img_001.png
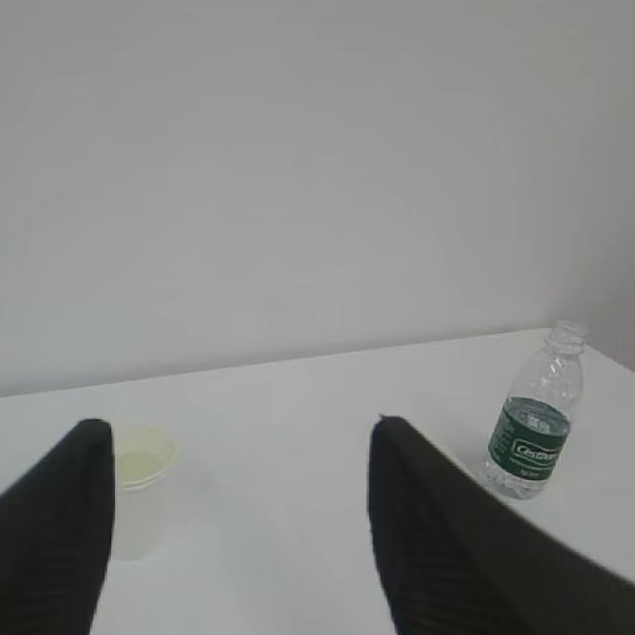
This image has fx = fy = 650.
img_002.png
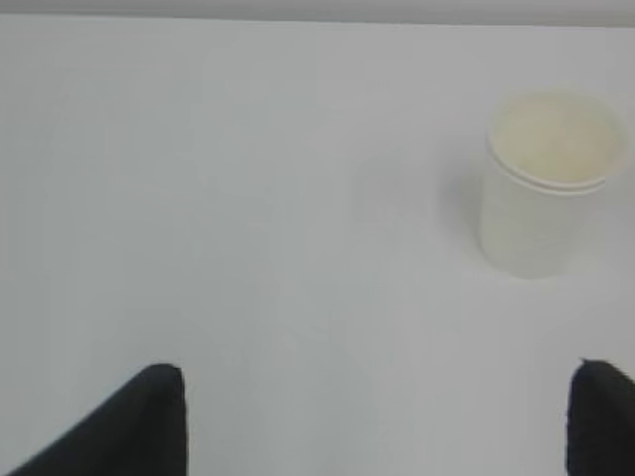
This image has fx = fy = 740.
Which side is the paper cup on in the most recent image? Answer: right
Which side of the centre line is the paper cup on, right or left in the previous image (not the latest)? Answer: left
